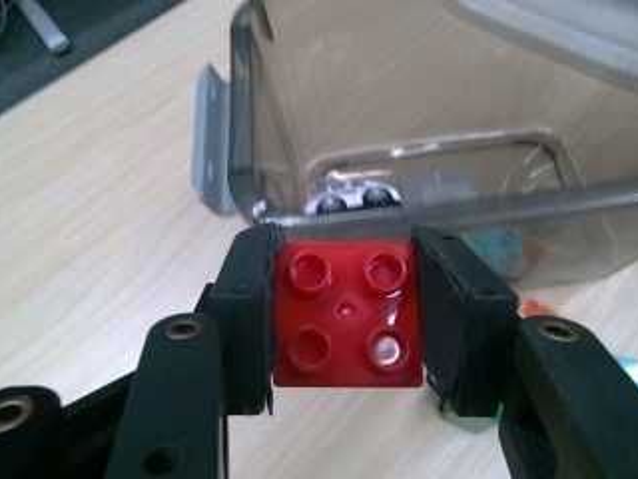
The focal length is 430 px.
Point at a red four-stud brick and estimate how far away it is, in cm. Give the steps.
Location: (343, 318)
Endpoints: (347, 242), (347, 386)
Size in pixels = 386 − 242 = 144 px
Real size ≈ 3.3 cm
Distance = focal length × real size / size in pixels = 430 × 3.3 / 144 = 9.9 cm
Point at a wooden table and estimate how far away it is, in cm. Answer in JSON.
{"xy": [34, 240], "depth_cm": 32.8}
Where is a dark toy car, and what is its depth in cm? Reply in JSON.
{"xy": [353, 198], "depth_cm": 26.0}
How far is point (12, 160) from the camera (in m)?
0.374
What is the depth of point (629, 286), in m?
0.262
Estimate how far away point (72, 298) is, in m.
0.299
